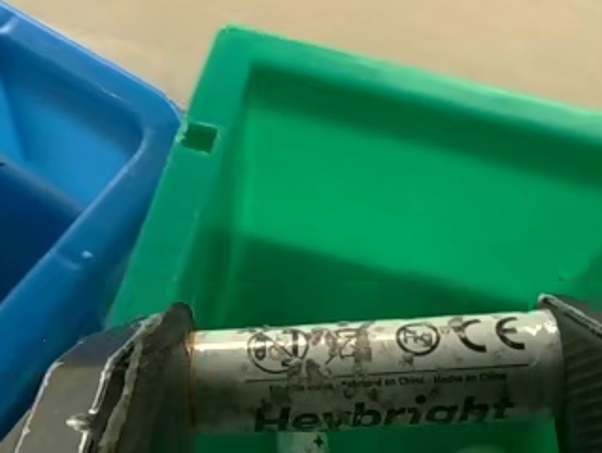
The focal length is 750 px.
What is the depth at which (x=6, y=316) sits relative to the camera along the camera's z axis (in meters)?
0.151

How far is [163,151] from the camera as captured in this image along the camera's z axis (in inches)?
6.92

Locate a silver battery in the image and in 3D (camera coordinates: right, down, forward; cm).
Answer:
(370, 370), at (0.9, 1.8, 9.3)

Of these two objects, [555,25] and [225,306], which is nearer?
[225,306]

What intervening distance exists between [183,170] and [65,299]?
0.037 m

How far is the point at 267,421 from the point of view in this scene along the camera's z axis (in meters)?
0.094

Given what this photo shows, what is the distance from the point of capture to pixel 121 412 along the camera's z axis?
0.067m

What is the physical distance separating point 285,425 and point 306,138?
0.313ft

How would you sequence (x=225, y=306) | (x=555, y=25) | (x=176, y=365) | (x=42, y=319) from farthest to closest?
1. (x=555, y=25)
2. (x=225, y=306)
3. (x=42, y=319)
4. (x=176, y=365)

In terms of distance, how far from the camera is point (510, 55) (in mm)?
265

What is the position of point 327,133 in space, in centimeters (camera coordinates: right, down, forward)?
(0.6, -2.2, 17.6)

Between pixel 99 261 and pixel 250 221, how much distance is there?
4.4cm

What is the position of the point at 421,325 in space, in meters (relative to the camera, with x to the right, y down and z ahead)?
(0.015, 0.013, 0.095)

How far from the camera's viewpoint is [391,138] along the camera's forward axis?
173 millimetres

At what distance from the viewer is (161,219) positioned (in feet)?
0.497

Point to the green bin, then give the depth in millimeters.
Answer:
[438, 176], 177 millimeters

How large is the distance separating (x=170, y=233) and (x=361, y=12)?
0.149 m

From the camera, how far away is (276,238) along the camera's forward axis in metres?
0.196

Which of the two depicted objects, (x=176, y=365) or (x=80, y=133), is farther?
(x=80, y=133)
